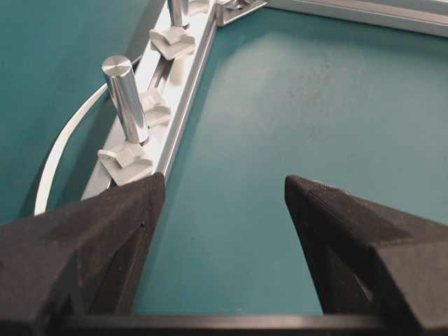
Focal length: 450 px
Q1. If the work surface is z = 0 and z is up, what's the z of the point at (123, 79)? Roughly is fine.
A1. 8 centimetres

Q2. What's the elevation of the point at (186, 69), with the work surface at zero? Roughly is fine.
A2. 3 centimetres

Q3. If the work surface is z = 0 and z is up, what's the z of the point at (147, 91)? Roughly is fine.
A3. 3 centimetres

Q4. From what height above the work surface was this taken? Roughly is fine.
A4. 22 centimetres

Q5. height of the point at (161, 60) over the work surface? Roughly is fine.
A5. 3 centimetres

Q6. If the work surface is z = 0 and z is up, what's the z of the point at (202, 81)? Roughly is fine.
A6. 0 centimetres

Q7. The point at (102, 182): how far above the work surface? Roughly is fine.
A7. 3 centimetres

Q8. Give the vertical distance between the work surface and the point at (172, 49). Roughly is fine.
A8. 3 centimetres

